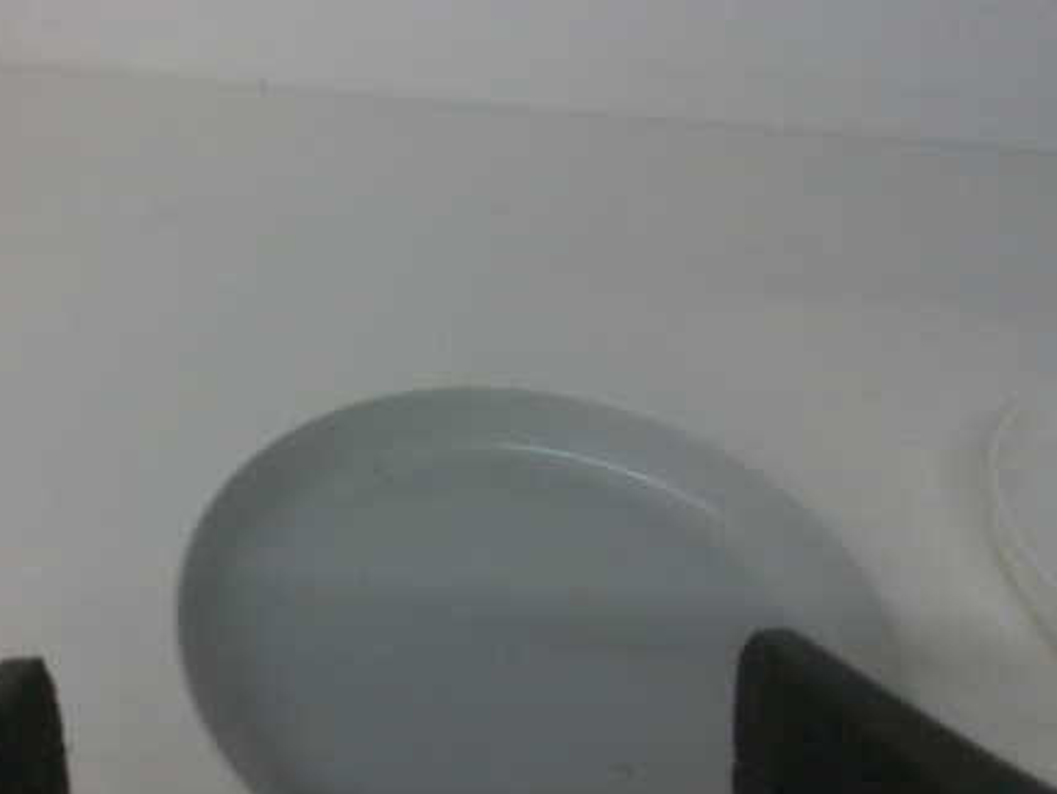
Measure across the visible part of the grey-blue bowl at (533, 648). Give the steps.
Physical size ≈ 18.2 cm
Opposite edges: (179, 633), (897, 633)
Size in pixels = 897 − 179 = 718 px
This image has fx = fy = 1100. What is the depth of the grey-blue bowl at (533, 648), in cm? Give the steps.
Distance from the camera = focal length × physical size / size in pixels = 1100 × 18.2 / 718 = 27.9 cm
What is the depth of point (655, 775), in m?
0.261
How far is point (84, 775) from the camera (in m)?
0.250
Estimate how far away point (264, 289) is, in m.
0.431
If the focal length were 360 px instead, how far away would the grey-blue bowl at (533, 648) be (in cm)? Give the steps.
Distance from the camera = focal length × physical size / size in pixels = 360 × 18.2 / 718 = 9.1 cm
